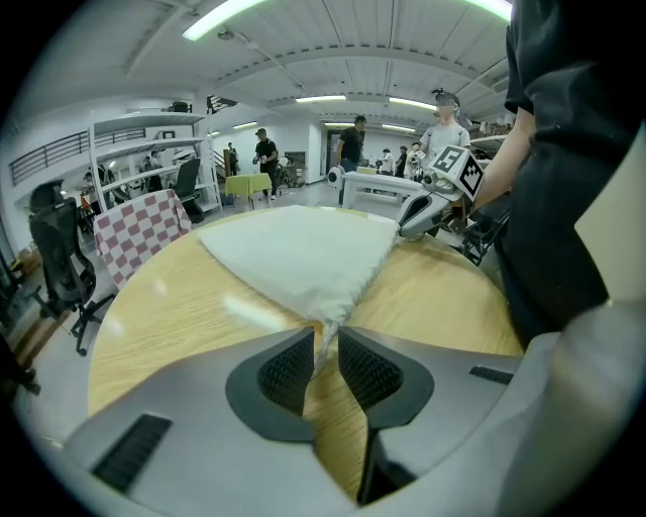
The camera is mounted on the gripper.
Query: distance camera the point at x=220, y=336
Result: Around 10.3 cm.
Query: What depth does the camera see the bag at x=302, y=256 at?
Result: Around 20.1 cm.
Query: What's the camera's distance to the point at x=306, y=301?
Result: Around 14.0 cm.
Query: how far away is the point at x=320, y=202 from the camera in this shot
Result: Around 342.0 cm.
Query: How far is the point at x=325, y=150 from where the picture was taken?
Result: Around 546.7 cm.
